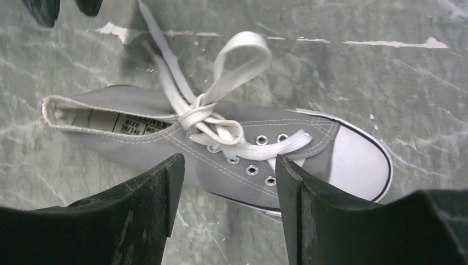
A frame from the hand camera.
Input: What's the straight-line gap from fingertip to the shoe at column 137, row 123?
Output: 0.071 m
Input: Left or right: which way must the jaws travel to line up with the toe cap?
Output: Right
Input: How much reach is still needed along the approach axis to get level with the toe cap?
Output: 0.010 m
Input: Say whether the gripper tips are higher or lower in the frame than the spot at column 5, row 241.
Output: Higher
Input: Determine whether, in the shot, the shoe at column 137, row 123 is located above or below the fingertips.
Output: Above
